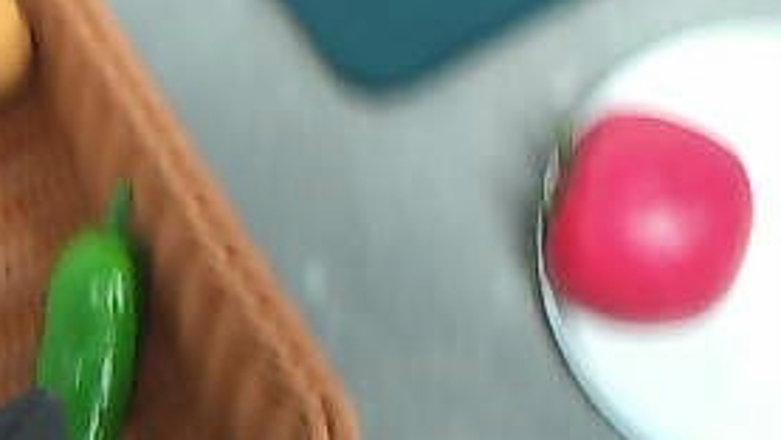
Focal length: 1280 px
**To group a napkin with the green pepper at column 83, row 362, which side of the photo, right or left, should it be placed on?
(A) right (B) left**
B

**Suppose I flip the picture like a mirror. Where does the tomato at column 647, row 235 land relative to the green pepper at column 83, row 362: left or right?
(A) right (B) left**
B

